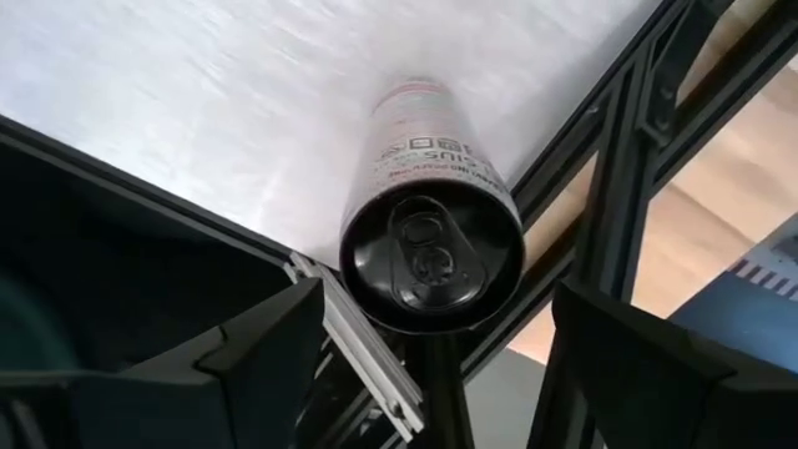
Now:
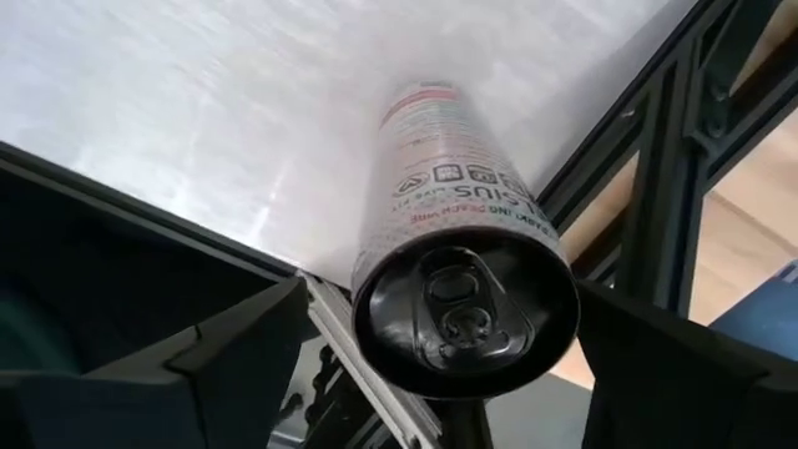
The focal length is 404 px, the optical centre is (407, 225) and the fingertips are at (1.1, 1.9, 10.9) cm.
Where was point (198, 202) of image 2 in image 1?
[201, 185]
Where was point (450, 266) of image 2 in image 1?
[419, 212]
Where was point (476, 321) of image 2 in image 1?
[440, 261]
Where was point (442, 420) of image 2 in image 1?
[422, 389]
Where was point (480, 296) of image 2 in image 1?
[444, 238]
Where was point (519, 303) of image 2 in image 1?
[476, 249]
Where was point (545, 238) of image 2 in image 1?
[496, 192]
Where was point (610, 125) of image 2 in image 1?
[578, 121]
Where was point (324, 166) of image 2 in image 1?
[321, 154]
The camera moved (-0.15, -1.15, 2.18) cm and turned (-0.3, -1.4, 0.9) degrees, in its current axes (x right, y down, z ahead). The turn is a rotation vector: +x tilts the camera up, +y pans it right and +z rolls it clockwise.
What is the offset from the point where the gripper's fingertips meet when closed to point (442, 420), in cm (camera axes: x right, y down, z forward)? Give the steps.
In image 1: (422, 389)
Lens distortion: small
With the camera's turn undone = (422, 389) rotated by (0.3, 1.4, -0.9) degrees = (434, 386)
Shift in y = 386 − 420 = -34 px
Pixels from centre = 386 − 225 = 161 px
Depth = (focal length × move down − pixels from centre × move ahead) ÷ shift = (404 × (-1.15) − 161 × 2.18) ÷ (-34) = (-464.6 − 350.98) ÷ (-34) = -815.58 ÷ (-34) = 24.0 cm
Right of the camera = (x − centre x) × depth ÷ focal length = (442 − 407) × 24.0 ÷ 404 = 2.1 cm
Down from the camera = (y − centre y) × depth ÷ focal length = (420 − 225) × 24.0 ÷ 404 = 11.6 cm
From the fingertips = (right, down, depth) − fingertips = (2.1, 11.6, 24.0) − (1.1, 1.9, 10.9) = (1.0, 9.7, 13.1) cm
If I closed now, would that point be between the fingertips? no
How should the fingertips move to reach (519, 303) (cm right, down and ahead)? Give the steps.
In image 1: (476, 249)
Lens distortion: small
With the camera's turn undone = (476, 249) rotated by (0.3, 1.4, -0.9) degrees = (487, 246)
Shift in y = 246 − 303 = -57 px
Pixels from centre = 246 − 225 = 21 px
Depth = (focal length × move down − pixels from centre × move ahead) ÷ shift = (404 × (-1.15) − 21 × 2.18) ÷ (-57) = (-464.6 − 45.78) ÷ (-57) = -510.38 ÷ (-57) = 9.0 cm
Right of the camera = (x − centre x) × depth ÷ focal length = (519 − 407) × 9.0 ÷ 404 = 2.5 cm
Down from the camera = (y − centre y) × depth ÷ focal length = (303 − 225) × 9.0 ÷ 404 = 1.7 cm
From the fingertips = (right, down, depth) − fingertips = (2.5, 1.7, 9.0) − (1.1, 1.9, 10.9) = (1.4, -0.2, -1.9) cm
If I closed now, would that point be between the fingertips? yes
